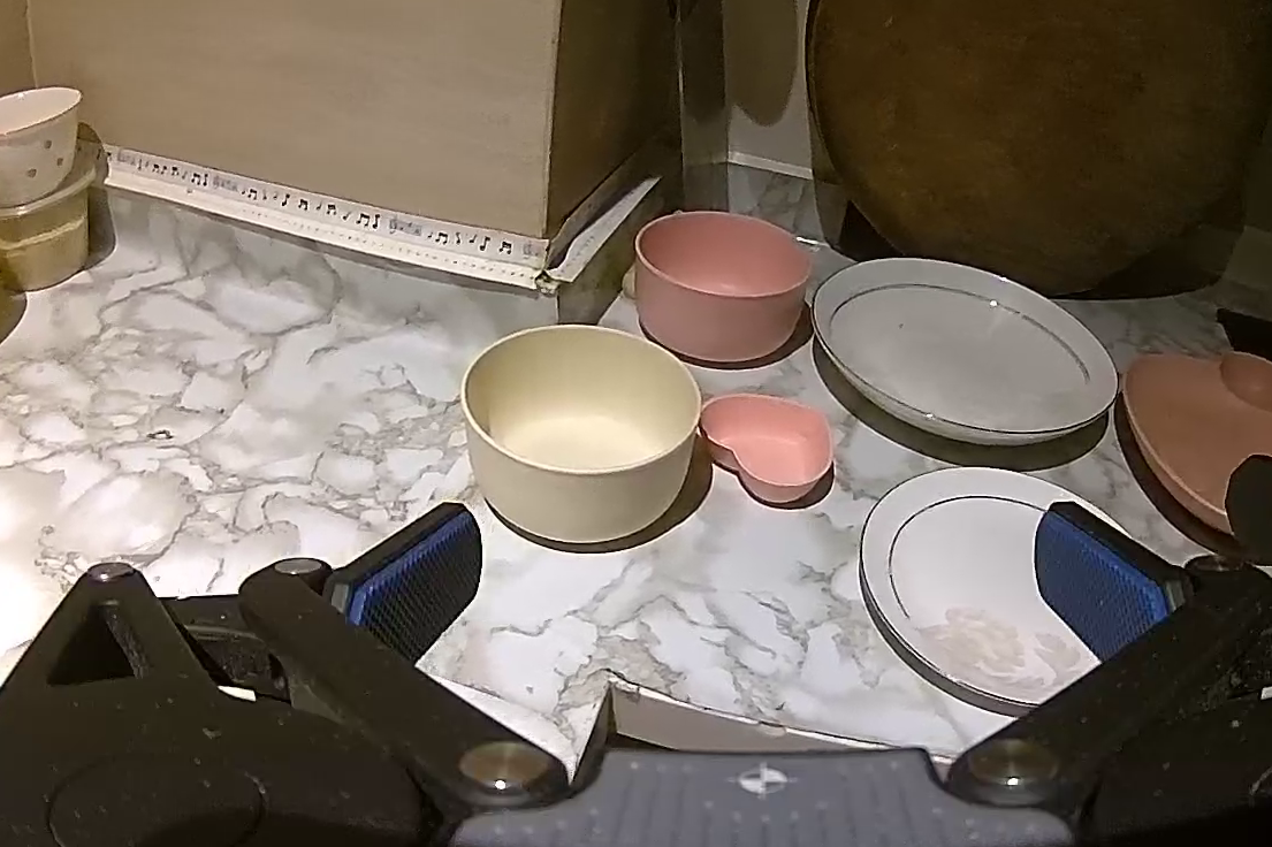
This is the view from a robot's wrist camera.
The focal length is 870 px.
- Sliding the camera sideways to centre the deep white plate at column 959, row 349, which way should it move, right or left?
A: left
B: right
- B
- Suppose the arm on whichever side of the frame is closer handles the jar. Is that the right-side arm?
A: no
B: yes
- A
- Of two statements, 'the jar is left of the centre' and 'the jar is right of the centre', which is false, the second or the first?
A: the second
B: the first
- A
